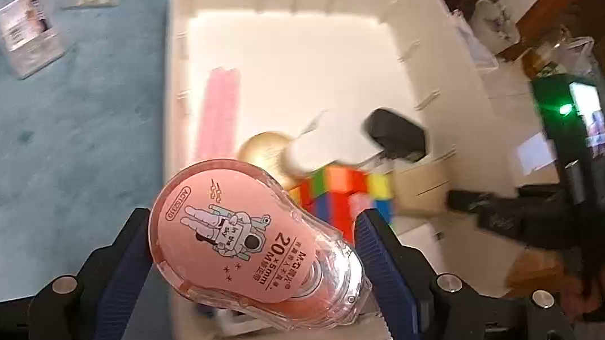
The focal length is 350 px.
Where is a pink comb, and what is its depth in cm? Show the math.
Position in the image: (216, 137)
Endpoints: (201, 115), (236, 117)
Span in pixels = √((236 - 201)² + (117 - 115)²) = 35 px
Physical span ≈ 2.8 cm
Distance from the camera = focal length × physical span / span in pixels = 350 × 2.8 / 35 = 28.0 cm
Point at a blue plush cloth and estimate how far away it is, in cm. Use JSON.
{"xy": [2, 179], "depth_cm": 23.6}
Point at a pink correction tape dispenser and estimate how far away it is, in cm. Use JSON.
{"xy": [228, 240], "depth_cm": 9.3}
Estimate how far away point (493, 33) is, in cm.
123.2
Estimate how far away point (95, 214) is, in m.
0.240
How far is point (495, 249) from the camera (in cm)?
21.7
